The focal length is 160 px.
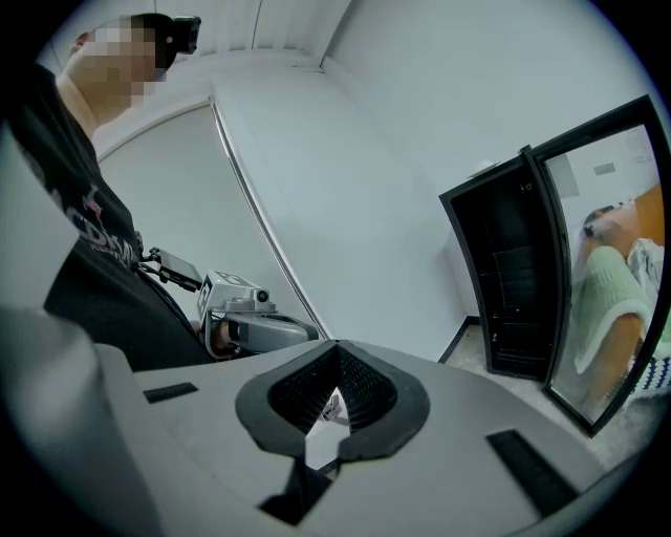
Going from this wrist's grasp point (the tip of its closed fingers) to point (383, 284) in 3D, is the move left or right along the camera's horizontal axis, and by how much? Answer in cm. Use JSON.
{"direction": "right", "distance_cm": 24.1}

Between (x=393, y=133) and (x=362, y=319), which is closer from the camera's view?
(x=362, y=319)

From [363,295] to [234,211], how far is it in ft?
2.465

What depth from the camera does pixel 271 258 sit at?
0.708 m

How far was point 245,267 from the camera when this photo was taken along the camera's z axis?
26.27 inches

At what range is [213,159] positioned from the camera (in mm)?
663

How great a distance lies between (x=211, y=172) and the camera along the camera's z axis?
65.4 cm

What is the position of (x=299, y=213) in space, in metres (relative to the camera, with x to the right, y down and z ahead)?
(-0.169, -0.228, 0.683)

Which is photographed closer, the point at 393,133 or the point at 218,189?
the point at 218,189

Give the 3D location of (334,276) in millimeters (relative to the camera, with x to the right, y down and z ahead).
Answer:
(-9, 55, 703)

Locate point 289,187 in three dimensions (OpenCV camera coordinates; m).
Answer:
(-0.220, -0.360, 0.682)

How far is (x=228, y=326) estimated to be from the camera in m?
0.163

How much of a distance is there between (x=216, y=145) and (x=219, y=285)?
3.468 ft

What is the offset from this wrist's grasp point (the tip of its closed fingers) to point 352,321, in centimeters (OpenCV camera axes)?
(8.0, 21.2, 59.9)

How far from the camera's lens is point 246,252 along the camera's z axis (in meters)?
0.677

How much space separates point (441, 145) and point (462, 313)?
1177 millimetres

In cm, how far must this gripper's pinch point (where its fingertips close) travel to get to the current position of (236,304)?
13.6

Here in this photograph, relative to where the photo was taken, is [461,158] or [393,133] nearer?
[461,158]

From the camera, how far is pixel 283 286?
0.710 m

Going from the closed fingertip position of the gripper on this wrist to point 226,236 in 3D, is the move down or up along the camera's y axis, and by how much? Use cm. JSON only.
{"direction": "up", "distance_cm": 18.3}

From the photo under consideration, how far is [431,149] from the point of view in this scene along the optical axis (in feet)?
2.707

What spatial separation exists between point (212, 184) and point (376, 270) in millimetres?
974

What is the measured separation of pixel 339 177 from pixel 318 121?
46.8 cm

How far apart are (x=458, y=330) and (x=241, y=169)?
1676 mm

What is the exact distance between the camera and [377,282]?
771 mm
